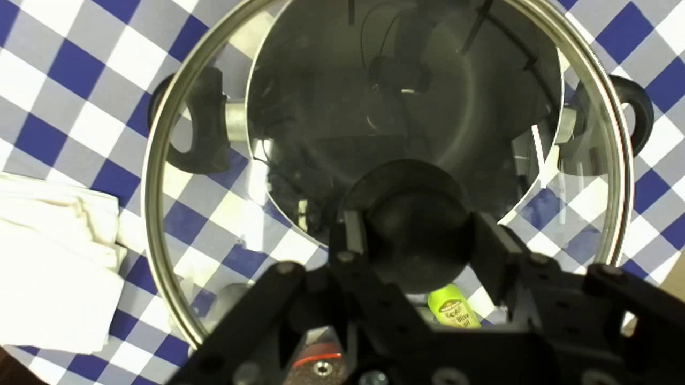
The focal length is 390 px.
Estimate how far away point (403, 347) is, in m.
0.082
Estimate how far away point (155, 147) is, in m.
0.188
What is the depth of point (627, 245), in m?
0.483
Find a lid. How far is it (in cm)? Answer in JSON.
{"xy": [324, 89], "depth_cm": 20.0}
